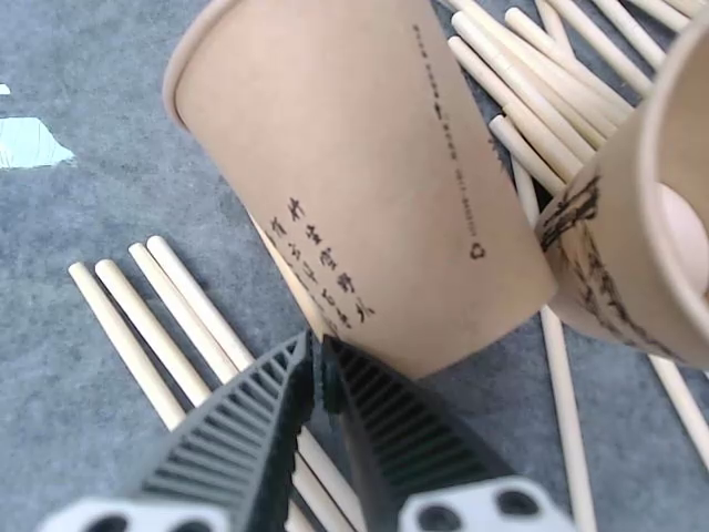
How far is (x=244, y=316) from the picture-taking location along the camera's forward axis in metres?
0.153

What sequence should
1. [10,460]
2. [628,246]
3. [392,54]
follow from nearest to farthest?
[628,246] → [392,54] → [10,460]

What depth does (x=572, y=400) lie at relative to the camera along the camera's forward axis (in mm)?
155

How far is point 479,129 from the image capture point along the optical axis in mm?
114

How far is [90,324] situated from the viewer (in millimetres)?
148

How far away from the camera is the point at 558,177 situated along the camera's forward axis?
0.168 m

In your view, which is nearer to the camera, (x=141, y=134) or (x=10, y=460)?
(x=10, y=460)

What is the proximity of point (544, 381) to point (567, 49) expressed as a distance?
0.397ft

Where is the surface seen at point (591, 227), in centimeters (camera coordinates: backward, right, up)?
(-9.5, 4.5, 0.8)

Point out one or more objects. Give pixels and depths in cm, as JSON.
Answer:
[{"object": "toppled cup", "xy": [355, 188], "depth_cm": 10.4}]

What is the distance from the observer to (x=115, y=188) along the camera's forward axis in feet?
0.522

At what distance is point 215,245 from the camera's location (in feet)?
0.517

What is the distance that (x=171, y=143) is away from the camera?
0.541 ft

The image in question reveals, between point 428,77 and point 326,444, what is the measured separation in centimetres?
10.3

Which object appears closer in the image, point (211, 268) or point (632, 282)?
point (632, 282)

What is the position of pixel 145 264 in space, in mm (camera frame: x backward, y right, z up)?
(-149, -62, 1)

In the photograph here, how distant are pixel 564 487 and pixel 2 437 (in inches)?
6.35
